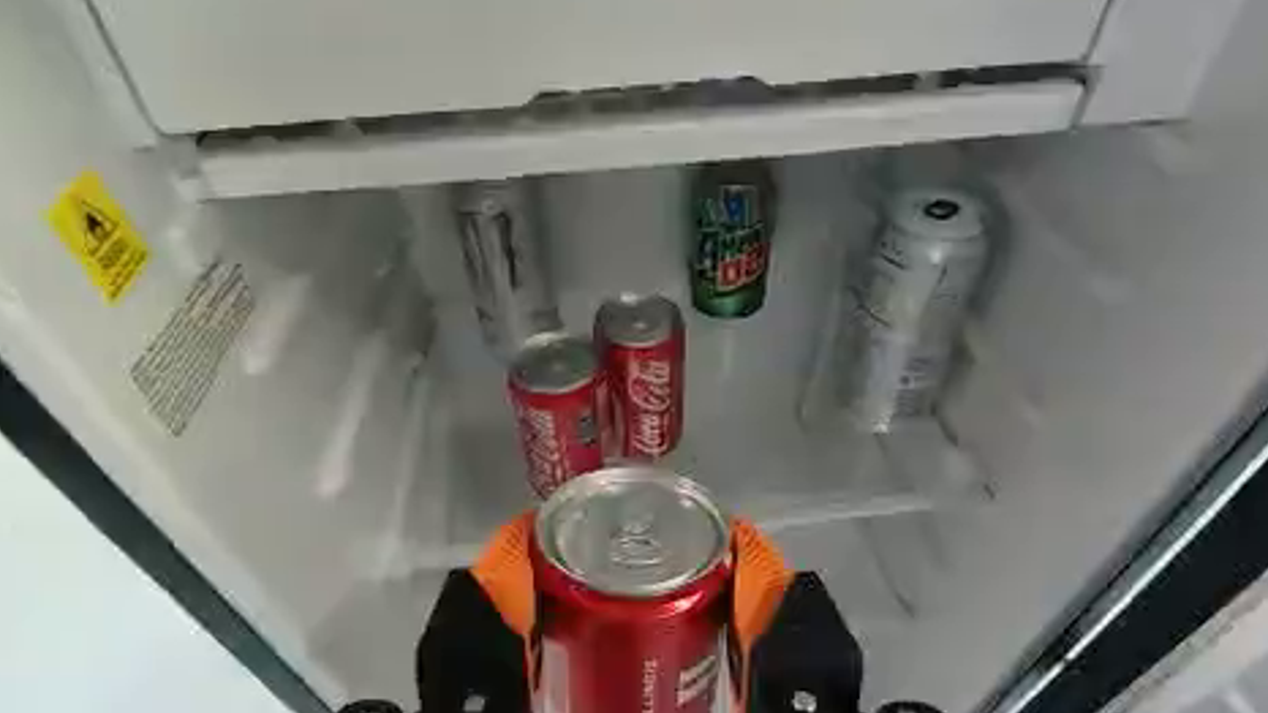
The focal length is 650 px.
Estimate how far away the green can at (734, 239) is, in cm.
51.5
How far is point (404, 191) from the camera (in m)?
0.499
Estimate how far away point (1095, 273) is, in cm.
31.0
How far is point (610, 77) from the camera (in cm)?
22.1
